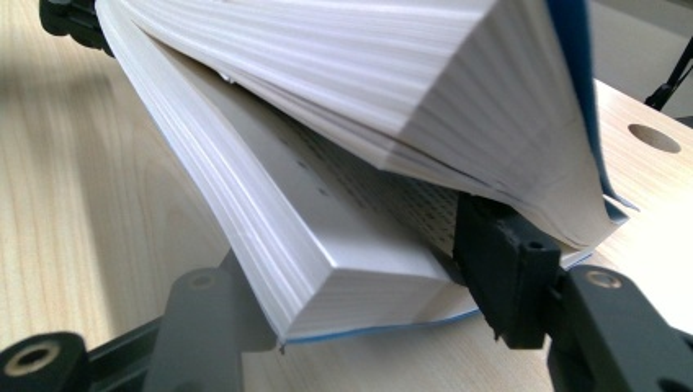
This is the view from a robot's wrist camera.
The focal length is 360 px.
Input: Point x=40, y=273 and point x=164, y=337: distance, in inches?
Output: 5.4 inches
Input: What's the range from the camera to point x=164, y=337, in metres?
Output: 0.057 metres
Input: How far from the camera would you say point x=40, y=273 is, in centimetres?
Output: 15.1 centimetres
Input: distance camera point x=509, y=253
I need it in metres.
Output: 0.074 metres
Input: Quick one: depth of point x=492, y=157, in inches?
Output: 2.8 inches
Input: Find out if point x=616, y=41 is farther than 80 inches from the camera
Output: no
